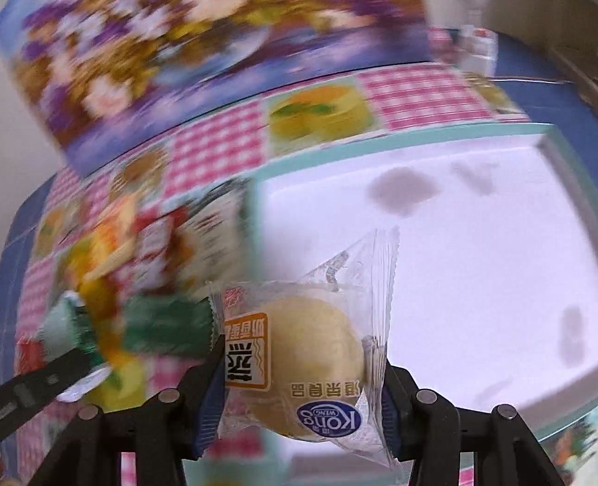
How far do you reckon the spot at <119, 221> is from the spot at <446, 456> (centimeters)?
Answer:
29.3 cm
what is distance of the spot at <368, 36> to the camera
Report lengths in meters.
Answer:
0.276 m
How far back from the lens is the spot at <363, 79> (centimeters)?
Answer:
30.0 cm
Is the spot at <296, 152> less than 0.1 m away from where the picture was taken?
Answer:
No
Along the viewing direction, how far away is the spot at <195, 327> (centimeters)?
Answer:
18.4 cm
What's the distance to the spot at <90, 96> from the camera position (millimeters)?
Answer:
296 mm
